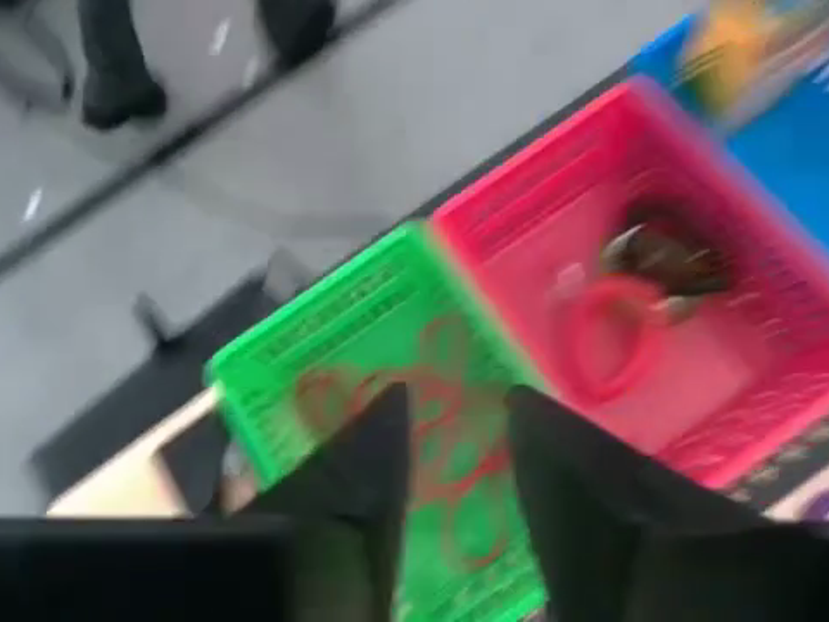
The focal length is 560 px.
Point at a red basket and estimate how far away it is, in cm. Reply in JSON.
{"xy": [788, 342], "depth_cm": 24.6}
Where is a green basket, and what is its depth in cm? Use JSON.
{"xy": [389, 318], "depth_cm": 28.8}
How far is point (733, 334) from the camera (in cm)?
26.2
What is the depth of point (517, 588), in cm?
23.6
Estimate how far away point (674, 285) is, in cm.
26.5
